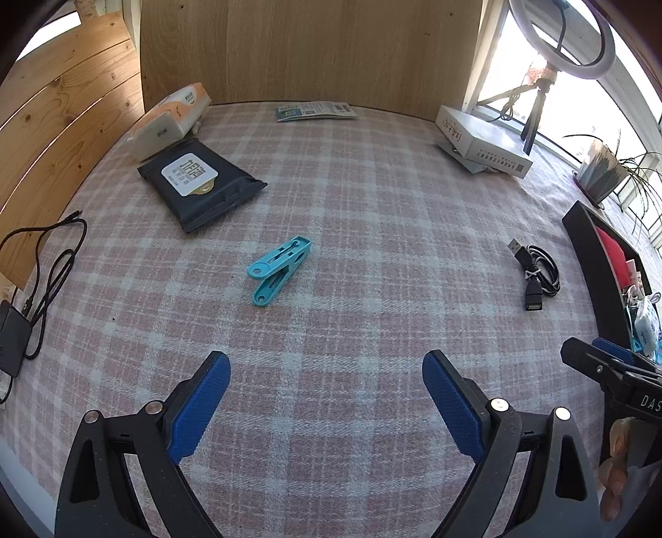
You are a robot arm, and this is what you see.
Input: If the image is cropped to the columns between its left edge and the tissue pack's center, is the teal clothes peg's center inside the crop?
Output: No
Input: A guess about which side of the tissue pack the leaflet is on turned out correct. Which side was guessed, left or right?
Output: Right
